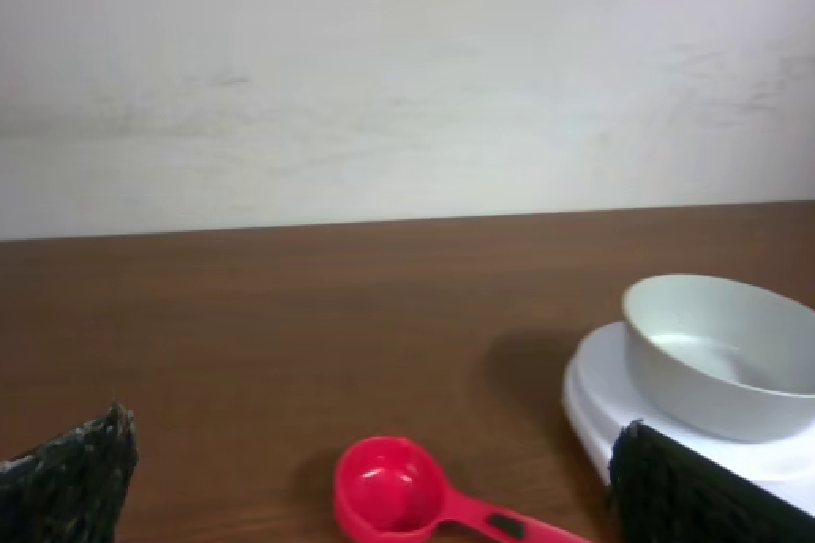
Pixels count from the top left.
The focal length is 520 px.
### Which way should the wrist camera pan, left or right, to bring the bowl near [747, 365] to the middle of the image?
Right.

### With x increasing rightward, is the step dx from the image centre to the scale near [811, 468] positive?
Yes.

